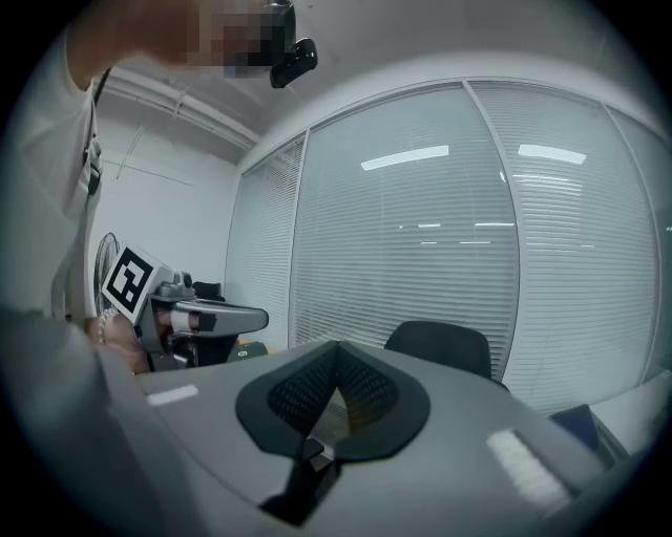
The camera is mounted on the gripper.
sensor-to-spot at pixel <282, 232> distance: 1016 millimetres
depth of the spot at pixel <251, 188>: 1384 millimetres
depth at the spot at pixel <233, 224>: 1503 millimetres
